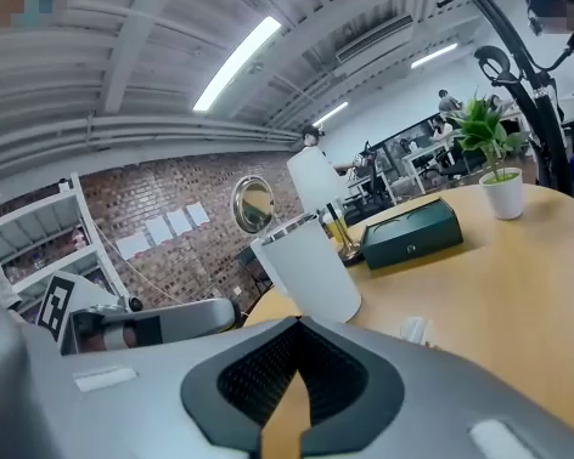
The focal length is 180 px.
Between pixel (x=378, y=96) and pixel (x=179, y=154), what's closest to the camera?
Between pixel (x=179, y=154) and pixel (x=378, y=96), the nearer to the camera turns out to be pixel (x=179, y=154).

Give the depth of pixel (x=331, y=106) relative to the camera. [cm]
The range from the camera to pixel (x=331, y=106) is 435 cm.

How far is pixel (x=417, y=126) from where the picture was taken in cm?
From the lens, pixel (x=417, y=126) is about 365 cm away.

Which has the larger distance to the camera, pixel (x=147, y=123) or pixel (x=299, y=251)?
When pixel (x=147, y=123) and pixel (x=299, y=251) are compared by camera distance, the farther is pixel (x=147, y=123).

what is distance of pixel (x=201, y=356) to the camera
[cm]
The depth of pixel (x=201, y=356) is 6 cm.

Any idea how far pixel (x=417, y=126) is from pixel (x=331, y=106) in cm?
The distance from pixel (x=417, y=126) to pixel (x=331, y=106) is 233 cm.

